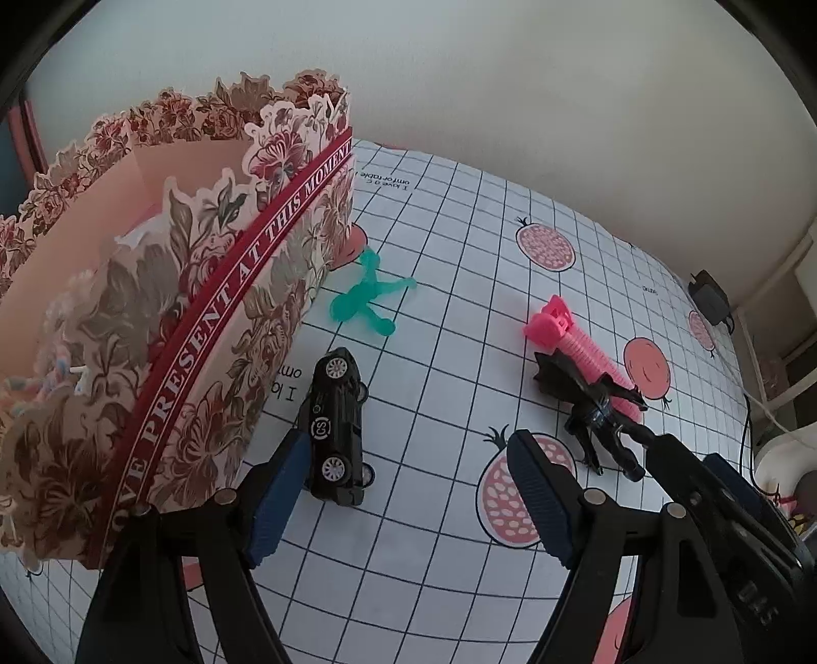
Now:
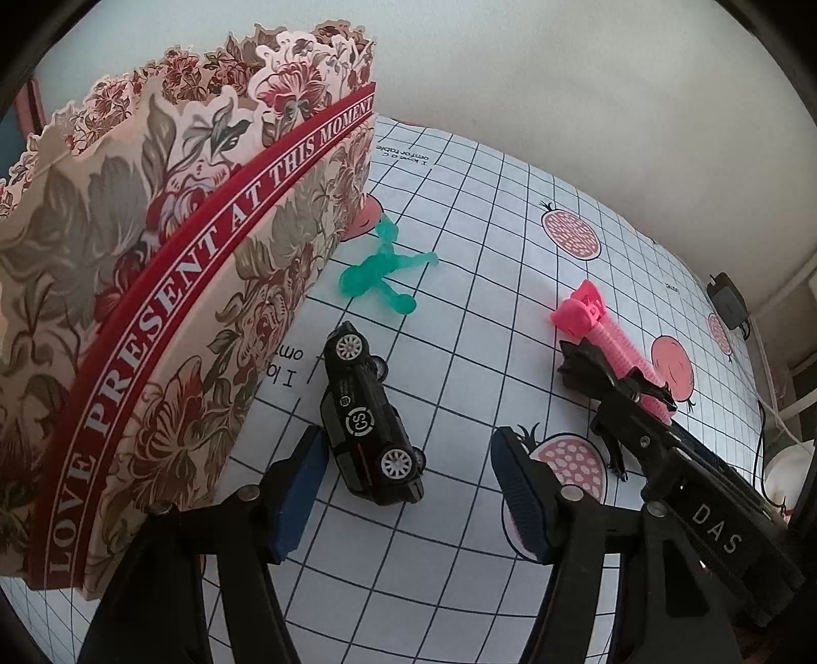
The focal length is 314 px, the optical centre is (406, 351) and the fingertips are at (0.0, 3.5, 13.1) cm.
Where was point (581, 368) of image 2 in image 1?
[553, 375]
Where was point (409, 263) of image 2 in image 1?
[390, 288]
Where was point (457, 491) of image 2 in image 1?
[435, 485]
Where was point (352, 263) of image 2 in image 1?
[340, 291]
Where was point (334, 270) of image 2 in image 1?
[325, 297]
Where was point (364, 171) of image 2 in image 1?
[348, 206]
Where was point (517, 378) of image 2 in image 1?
[488, 386]
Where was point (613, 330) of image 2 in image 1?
[581, 339]
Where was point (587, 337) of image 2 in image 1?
[558, 347]
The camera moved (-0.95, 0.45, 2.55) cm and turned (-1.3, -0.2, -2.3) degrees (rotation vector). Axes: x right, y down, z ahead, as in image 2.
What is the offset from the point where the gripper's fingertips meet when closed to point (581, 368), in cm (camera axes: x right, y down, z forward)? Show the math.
In image 1: (553, 375)
Lens distortion: too large to triangulate
Estimated depth ≈ 14.9 cm
Right of the camera ≈ 9.3 cm
Down from the camera ≈ 0.9 cm
From the fingertips = (right, down, depth) − fingertips = (9.3, 0.9, 14.9) − (0.0, 3.5, 13.1) = (9.3, -2.6, 1.8) cm
If I closed now, would that point be between the fingertips? no
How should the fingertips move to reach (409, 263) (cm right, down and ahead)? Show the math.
In image 1: (390, 288)
Lens distortion: too large to triangulate
Estimated depth ≈ 16.8 cm
Right of the camera = (x − centre x) × depth / focal length = (409 − 406) × 16.8 / 314 = 0.2 cm
Down from the camera = (y − centre y) × depth / focal length = (263 − 351) × 16.8 / 314 = -4.7 cm
From the fingertips = (right, down, depth) − fingertips = (0.2, -4.7, 16.8) − (0.0, 3.5, 13.1) = (0.2, -8.2, 3.7) cm
If I closed now, would that point be between the fingertips? no
